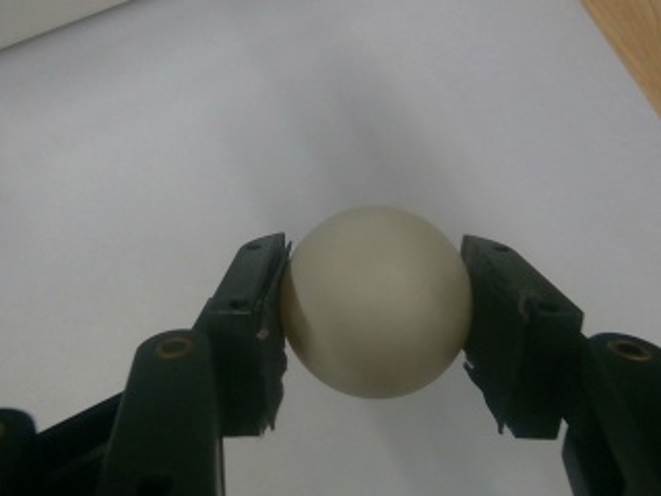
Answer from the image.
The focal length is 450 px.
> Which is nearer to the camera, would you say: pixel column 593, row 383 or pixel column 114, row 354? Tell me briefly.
Pixel column 593, row 383, by the look of it.
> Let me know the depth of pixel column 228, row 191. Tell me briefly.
Roughly 0.235 m.
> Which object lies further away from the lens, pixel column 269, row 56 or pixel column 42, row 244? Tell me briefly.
Pixel column 269, row 56 is farther.
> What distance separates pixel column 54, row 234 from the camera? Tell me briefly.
Looks like 0.218 m.
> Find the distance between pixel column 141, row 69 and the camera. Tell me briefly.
0.237 m.
